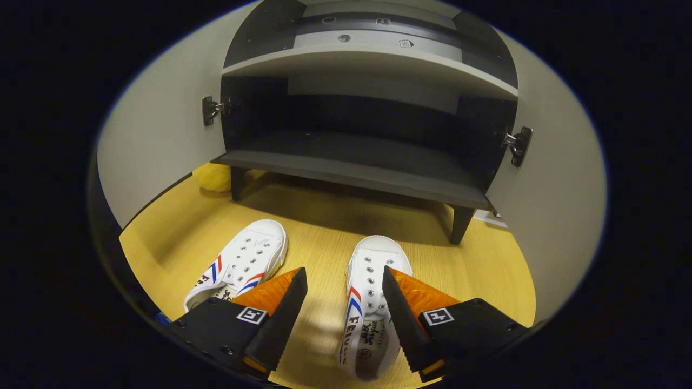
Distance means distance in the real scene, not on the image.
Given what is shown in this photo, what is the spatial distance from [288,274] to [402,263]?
0.142 meters

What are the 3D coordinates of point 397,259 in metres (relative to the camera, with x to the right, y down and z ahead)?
(0.065, 0.088, 0.204)

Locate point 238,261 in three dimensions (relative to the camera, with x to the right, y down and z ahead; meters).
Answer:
(-0.127, 0.083, 0.162)

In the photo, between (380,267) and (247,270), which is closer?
(247,270)

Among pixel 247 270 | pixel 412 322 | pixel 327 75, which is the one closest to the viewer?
pixel 412 322

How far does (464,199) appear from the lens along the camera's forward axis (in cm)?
19.1

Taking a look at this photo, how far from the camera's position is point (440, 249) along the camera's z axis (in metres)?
0.258

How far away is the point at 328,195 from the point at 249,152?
0.188m

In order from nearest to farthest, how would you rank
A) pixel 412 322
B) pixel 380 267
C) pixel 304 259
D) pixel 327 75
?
1. pixel 412 322
2. pixel 380 267
3. pixel 304 259
4. pixel 327 75

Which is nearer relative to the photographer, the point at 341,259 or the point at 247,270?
the point at 247,270

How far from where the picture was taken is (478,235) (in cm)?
28.7

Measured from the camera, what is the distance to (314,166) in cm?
22.4

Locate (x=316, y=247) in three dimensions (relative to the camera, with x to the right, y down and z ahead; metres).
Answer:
(-0.045, 0.082, 0.248)

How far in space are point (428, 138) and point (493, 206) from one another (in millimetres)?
306

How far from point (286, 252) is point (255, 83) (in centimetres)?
37.9

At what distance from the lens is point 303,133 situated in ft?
1.258

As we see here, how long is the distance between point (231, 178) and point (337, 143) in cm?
22.5

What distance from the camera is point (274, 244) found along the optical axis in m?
0.201

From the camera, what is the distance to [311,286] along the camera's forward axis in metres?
0.192

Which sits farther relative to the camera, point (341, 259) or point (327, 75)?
point (327, 75)

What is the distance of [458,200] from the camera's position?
0.193m

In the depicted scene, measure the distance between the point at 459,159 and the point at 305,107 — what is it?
1.396 ft

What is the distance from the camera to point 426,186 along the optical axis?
20.7cm
